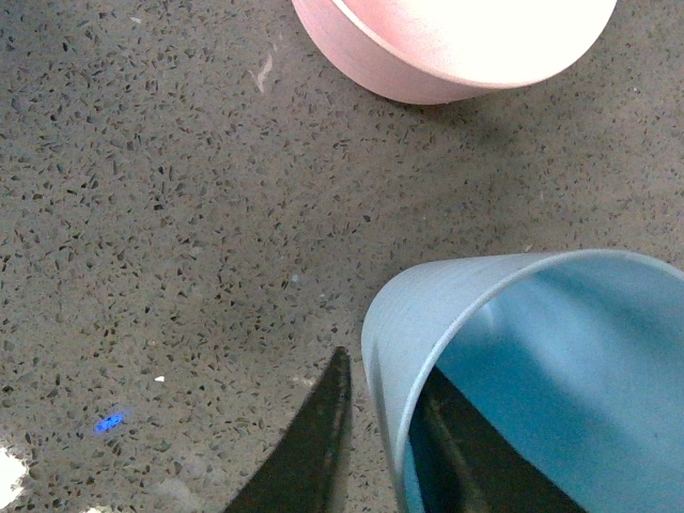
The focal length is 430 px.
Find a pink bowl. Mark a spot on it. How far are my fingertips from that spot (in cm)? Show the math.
Where the fingertips would meet: at (375, 357), depth ≈ 10.0 cm
Pink bowl: at (461, 44), depth ≈ 16.6 cm
Ahead = object depth − fingertip depth = 16.6 − 10.0 = 6.6 cm
Right of the fingertips ≈ 3.9 cm
Down from the fingertips ≈ -10.8 cm
Distance = √(ahead² + right² + down²) = √(6.6² + 3.9² + (-10.8)²) = 13.2 cm
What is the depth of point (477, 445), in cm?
6.7
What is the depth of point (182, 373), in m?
0.139
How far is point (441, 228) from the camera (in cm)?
17.0
